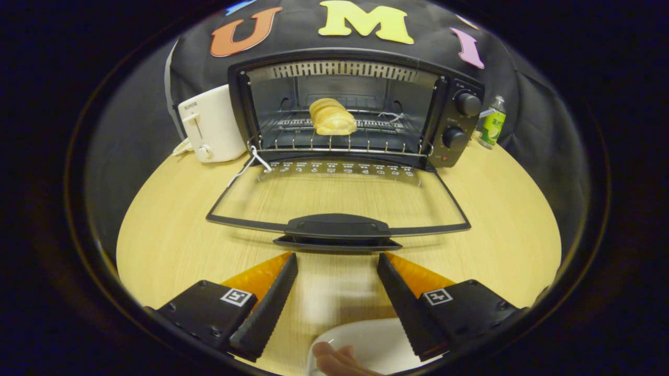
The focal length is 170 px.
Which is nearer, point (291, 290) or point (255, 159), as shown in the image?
point (291, 290)

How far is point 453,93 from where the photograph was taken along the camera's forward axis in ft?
0.418

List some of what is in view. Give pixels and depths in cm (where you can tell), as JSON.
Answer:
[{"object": "white plate", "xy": [366, 337]}, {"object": "pale golden bread roll", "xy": [331, 116]}, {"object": "white pop-up toaster", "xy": [211, 124], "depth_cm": 18.4}, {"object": "pale wooden table", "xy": [496, 220]}, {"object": "toaster oven", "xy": [355, 106], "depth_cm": 33.4}, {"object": "small green-labelled bottle", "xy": [493, 123]}]

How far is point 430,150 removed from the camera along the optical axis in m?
0.201

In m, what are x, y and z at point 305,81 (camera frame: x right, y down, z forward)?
(-0.070, -0.276, 0.282)

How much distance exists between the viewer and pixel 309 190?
212mm

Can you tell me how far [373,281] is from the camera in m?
0.131

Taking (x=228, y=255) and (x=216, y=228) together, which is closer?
(x=228, y=255)

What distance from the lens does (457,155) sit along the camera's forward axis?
0.201 m

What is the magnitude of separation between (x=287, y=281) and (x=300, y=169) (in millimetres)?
177

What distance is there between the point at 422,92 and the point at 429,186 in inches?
6.04

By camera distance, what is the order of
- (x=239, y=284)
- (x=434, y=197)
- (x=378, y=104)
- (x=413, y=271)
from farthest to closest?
1. (x=378, y=104)
2. (x=434, y=197)
3. (x=413, y=271)
4. (x=239, y=284)

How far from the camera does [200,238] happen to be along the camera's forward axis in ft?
0.495

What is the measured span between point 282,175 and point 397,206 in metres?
0.162

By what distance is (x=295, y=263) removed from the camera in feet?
0.445

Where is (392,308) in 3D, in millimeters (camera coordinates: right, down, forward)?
(46, 110, 109)

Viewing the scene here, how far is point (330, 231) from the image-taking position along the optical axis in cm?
11.9

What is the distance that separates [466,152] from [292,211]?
385 millimetres
